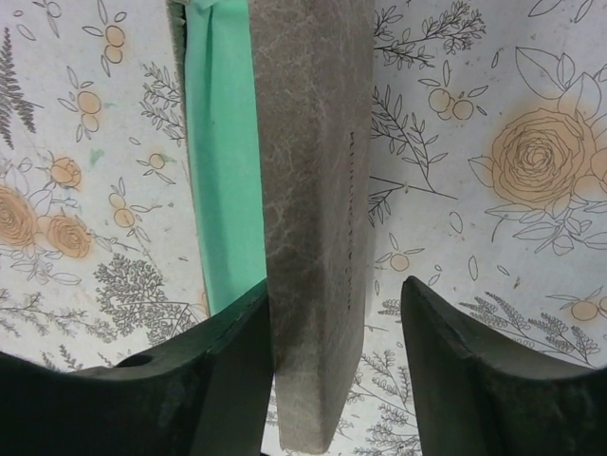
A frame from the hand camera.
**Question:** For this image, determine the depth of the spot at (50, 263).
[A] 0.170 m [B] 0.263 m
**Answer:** B

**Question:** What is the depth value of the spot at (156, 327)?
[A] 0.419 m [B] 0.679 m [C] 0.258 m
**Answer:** C

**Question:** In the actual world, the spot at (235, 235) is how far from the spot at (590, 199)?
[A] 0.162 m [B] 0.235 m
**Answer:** A

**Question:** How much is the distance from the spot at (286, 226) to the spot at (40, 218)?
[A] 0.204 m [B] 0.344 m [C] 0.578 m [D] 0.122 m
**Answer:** A

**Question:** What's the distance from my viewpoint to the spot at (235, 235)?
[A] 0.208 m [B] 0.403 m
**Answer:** A

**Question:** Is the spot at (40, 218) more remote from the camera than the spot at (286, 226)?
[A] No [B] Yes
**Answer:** B

